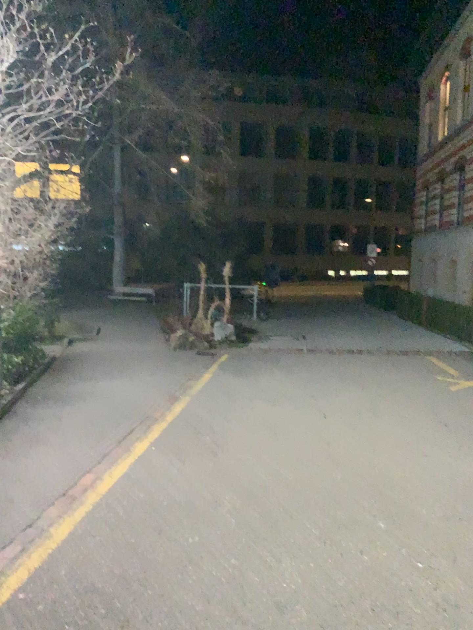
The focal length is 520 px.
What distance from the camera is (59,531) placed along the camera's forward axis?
10.7 feet

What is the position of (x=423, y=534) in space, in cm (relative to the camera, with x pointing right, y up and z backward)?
(115, -138, -319)

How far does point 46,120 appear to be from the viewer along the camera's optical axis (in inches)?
171

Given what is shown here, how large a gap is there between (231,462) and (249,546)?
138 cm

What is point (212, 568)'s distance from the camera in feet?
9.32

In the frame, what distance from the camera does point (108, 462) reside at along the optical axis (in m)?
4.43

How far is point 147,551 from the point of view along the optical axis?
9.94 ft

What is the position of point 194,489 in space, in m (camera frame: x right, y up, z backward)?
(-0.30, -1.35, -3.90)

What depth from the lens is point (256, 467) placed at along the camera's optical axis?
4316 millimetres

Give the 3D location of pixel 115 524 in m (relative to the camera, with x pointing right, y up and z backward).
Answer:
(-0.77, -1.39, -3.36)

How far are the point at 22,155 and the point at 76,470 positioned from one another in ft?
8.85

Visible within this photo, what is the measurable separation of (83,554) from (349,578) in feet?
4.89

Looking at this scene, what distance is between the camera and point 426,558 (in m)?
2.92

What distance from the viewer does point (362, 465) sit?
436 cm

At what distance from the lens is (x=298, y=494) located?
379 cm
